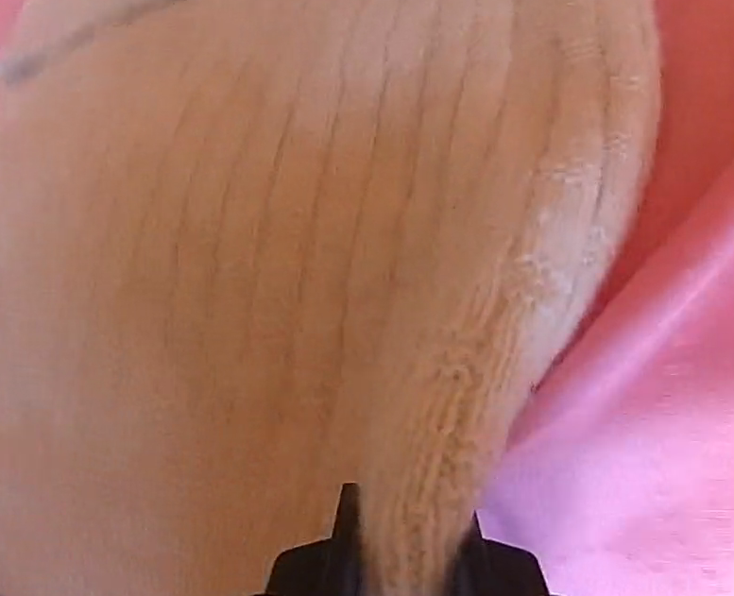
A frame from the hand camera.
> From where this photo was taken, how far away is pixel (179, 213) in centimetres?
19.1 cm.
> Am I right that pixel (35, 3) is closer to the camera than pixel (27, 169), or not? Reply YES or NO.
NO
> Pixel (342, 211) is how far from the camera in centimetres?
Its depth is about 16.8 cm.
